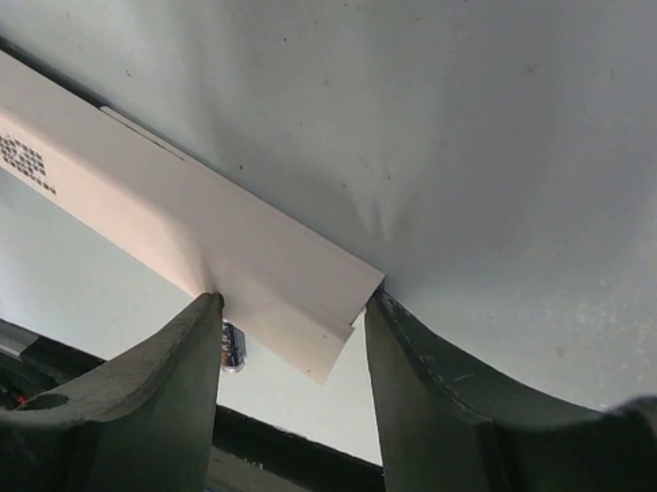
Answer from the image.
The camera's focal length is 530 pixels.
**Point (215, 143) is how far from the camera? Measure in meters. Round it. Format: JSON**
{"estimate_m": 0.14}

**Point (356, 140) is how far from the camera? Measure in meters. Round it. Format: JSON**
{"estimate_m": 0.12}

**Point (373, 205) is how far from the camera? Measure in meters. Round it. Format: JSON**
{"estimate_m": 0.13}

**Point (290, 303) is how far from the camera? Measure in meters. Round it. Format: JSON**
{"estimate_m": 0.13}

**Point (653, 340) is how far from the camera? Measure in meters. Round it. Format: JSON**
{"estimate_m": 0.11}

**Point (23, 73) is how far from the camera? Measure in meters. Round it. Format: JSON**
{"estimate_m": 0.15}

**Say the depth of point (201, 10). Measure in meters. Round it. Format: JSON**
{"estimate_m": 0.12}

